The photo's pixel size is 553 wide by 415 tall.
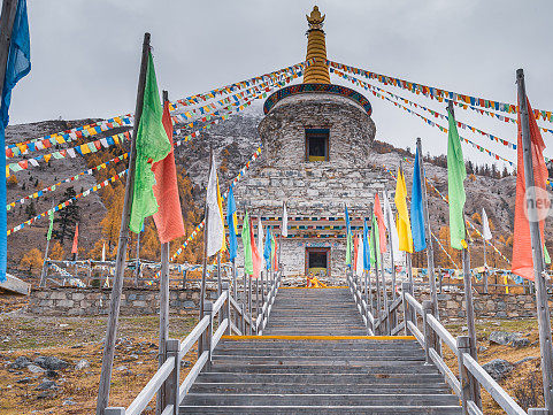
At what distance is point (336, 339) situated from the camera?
9179 millimetres

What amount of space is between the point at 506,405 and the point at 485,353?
8.78 meters

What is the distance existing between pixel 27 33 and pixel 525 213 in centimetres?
474

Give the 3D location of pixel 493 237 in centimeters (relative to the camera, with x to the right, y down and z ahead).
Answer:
(2461, 339, 5611)

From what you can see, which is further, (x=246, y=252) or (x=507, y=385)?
(x=246, y=252)

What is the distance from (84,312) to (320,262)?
35.3ft

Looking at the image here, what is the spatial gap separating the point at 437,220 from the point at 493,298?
4396 centimetres

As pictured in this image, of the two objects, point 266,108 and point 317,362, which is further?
point 266,108

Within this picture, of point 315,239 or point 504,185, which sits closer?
point 315,239

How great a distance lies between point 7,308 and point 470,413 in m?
19.1

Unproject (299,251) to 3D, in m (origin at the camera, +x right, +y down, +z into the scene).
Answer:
(1.11, 2.03, 23.79)

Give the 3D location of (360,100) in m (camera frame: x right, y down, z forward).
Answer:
(5.15, -6.51, 30.85)

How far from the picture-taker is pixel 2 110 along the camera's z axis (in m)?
3.92

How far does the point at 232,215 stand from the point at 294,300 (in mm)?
6276

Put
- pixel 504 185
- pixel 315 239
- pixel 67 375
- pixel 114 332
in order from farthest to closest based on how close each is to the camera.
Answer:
pixel 504 185 > pixel 315 239 > pixel 67 375 > pixel 114 332

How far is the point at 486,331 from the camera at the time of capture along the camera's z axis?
15.6m

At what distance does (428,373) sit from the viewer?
7382 millimetres

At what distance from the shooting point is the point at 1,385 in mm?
10960

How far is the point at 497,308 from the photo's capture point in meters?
18.1

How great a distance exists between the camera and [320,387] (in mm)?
7122

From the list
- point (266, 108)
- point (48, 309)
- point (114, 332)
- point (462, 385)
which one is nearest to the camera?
point (114, 332)

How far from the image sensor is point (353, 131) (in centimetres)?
2998

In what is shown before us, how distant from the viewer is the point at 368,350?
337 inches
